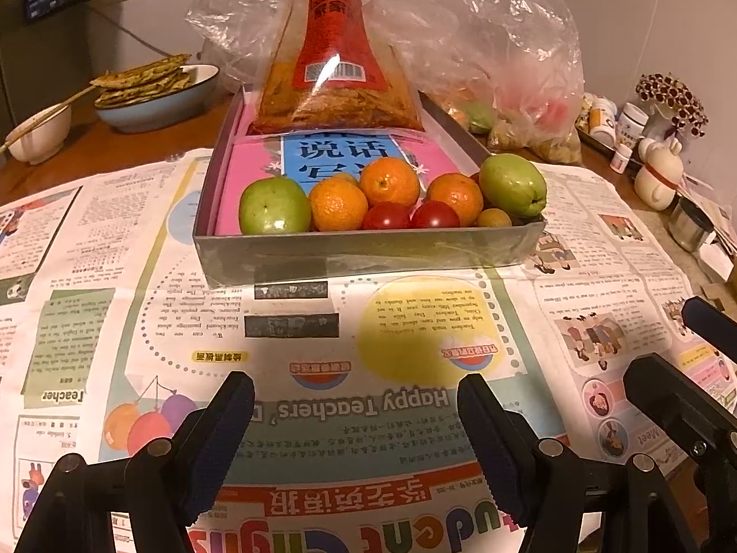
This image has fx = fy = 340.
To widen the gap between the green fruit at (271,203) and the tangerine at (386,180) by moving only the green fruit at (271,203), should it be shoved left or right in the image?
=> left
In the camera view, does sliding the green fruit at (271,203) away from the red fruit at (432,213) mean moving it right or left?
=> left
